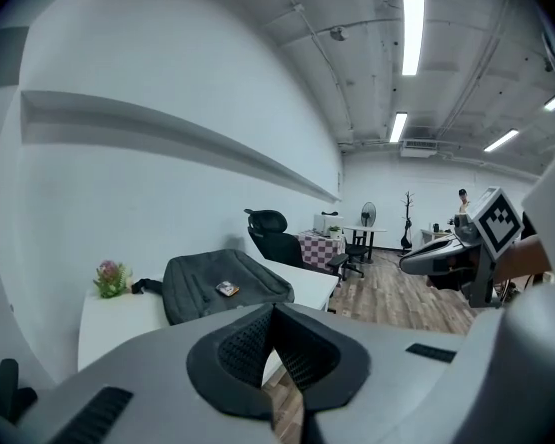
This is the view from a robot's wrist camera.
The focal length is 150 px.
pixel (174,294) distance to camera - 31.0 cm.
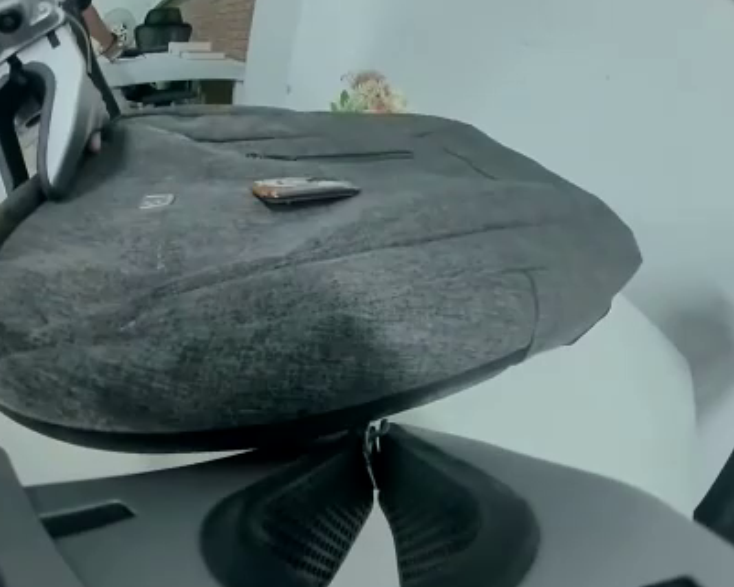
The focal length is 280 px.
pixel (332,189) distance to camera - 17.9 cm.
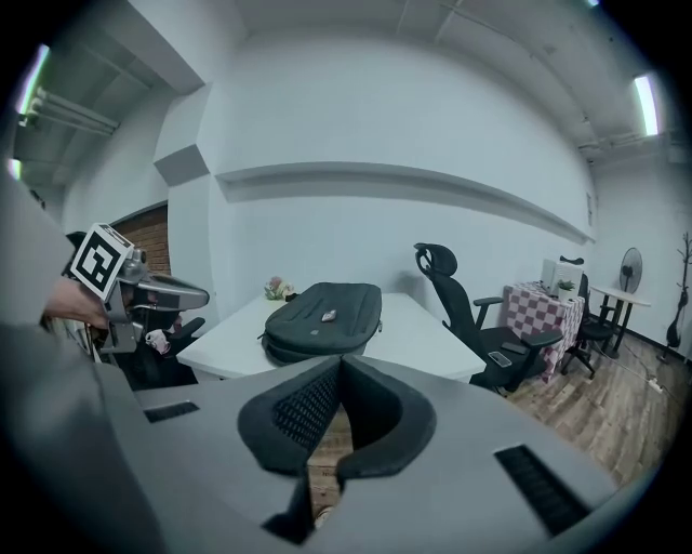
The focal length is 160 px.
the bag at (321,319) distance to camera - 50.5 cm.
